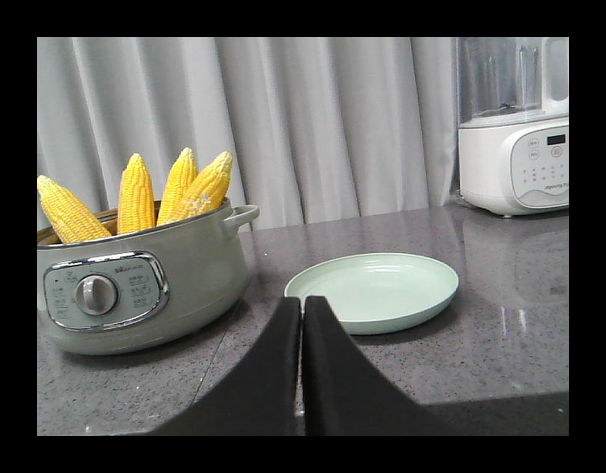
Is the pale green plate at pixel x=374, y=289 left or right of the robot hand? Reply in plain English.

From the hand's current position, the pale green plate at pixel x=374, y=289 is to the right.

